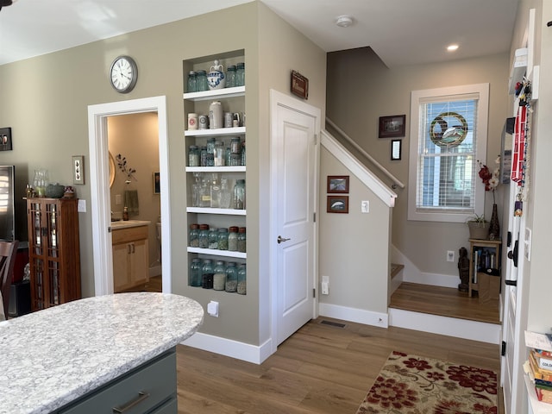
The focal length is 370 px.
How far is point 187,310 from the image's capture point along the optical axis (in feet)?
4.71

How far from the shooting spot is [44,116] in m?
3.88

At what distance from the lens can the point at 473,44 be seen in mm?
3596

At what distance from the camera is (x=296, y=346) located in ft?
10.3

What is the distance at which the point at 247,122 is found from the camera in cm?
277

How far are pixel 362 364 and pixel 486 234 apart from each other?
2033mm

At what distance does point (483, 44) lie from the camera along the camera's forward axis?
11.8ft

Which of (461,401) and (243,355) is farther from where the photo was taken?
(243,355)

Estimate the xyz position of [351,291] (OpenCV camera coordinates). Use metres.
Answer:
(0.74, 0.82, 3.67)

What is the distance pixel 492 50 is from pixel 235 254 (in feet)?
10.8

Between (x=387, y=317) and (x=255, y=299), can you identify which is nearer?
(x=255, y=299)

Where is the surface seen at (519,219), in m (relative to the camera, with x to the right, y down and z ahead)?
(1.26, 0.06, 1.94)

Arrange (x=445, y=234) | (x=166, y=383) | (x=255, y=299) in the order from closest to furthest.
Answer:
(x=166, y=383) → (x=255, y=299) → (x=445, y=234)

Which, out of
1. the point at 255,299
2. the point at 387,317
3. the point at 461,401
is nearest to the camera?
the point at 461,401

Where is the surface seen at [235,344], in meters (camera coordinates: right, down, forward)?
(-0.32, 1.08, 2.94)

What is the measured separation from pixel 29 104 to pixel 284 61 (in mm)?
2854

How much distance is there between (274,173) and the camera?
2.96 metres

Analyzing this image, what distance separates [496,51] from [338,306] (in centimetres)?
304

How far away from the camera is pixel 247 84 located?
2.76 m

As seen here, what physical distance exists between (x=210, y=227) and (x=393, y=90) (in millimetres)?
2774

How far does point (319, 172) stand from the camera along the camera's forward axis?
372 centimetres

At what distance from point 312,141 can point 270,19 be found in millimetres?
1170

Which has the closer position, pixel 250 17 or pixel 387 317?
pixel 250 17
